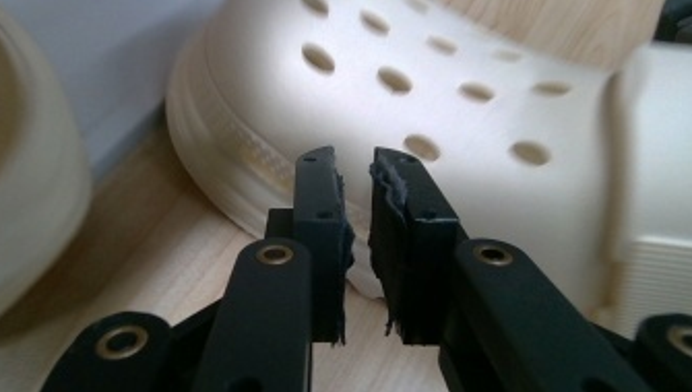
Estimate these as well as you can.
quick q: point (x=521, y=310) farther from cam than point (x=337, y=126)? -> No.
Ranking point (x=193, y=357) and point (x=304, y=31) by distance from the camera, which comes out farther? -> From the camera's viewpoint, the farther of point (x=193, y=357) and point (x=304, y=31) is point (x=304, y=31).
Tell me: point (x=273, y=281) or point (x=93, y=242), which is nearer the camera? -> Of point (x=273, y=281) and point (x=93, y=242), the camera is closer to point (x=273, y=281).
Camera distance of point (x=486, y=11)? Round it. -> The estimated depth of point (x=486, y=11) from the camera is 27 cm.
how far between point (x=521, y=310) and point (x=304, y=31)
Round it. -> From point (x=521, y=310) to point (x=304, y=31) it is 8 cm.
